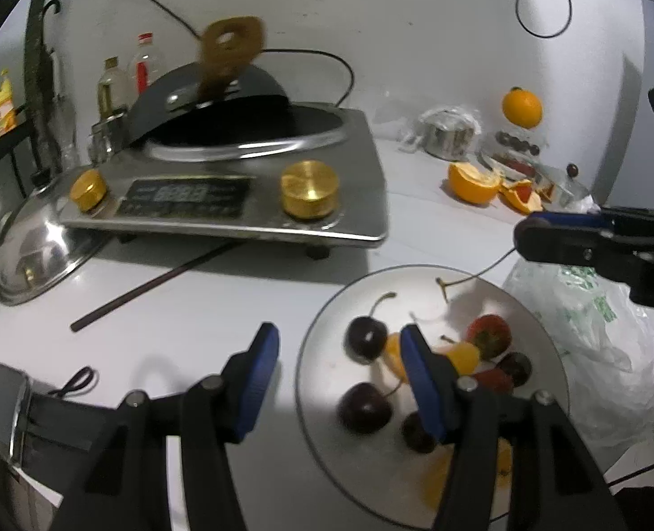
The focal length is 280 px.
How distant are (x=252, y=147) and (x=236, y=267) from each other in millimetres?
111

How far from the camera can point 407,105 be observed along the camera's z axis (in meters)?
0.536

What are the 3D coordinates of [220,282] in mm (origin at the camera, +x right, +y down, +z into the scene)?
(-92, 15, 225)

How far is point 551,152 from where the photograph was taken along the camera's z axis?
577 mm

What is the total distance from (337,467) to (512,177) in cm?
62.7

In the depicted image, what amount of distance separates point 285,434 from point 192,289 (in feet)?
0.470

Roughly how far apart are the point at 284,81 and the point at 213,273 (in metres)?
0.483

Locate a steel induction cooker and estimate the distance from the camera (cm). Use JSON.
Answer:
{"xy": [231, 196], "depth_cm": 19.5}

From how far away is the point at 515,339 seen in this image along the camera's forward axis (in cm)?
17.1

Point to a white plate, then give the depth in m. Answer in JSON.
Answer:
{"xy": [321, 425], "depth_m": 0.124}

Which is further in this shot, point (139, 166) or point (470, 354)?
point (139, 166)

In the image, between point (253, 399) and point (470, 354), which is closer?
point (253, 399)

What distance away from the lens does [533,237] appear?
0.104m

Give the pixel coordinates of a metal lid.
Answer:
[39,250]

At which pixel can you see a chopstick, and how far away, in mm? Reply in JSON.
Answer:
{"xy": [151, 286], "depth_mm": 212}

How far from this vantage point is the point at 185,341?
0.588ft

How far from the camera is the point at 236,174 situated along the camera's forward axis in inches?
8.22

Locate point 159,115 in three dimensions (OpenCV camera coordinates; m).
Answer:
(-0.213, -0.186, 0.260)

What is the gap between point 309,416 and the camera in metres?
0.121

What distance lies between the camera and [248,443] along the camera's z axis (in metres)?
0.132

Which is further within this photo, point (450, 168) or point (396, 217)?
point (450, 168)
